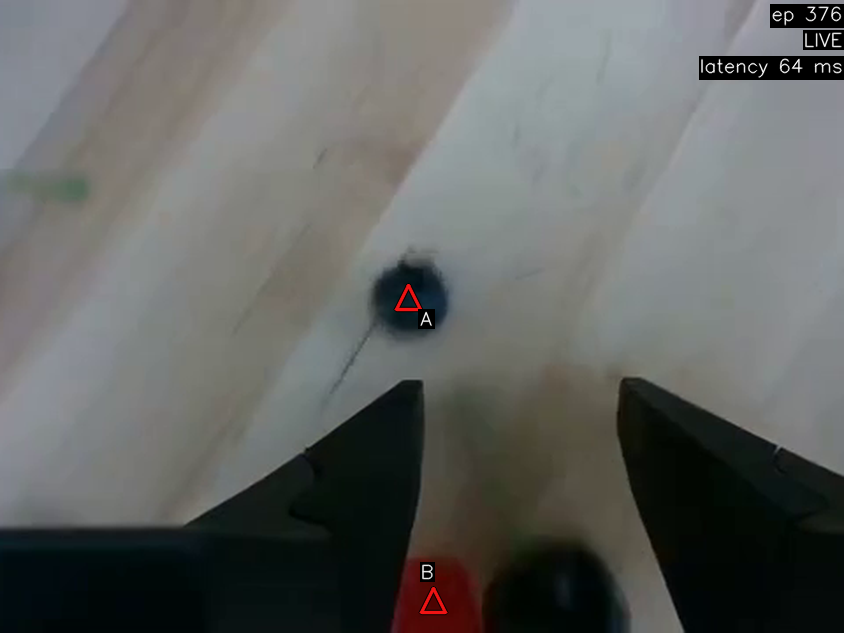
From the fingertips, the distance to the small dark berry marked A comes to 3.2 cm.
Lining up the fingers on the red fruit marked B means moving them 1.9 cm left and 2.9 cm down.
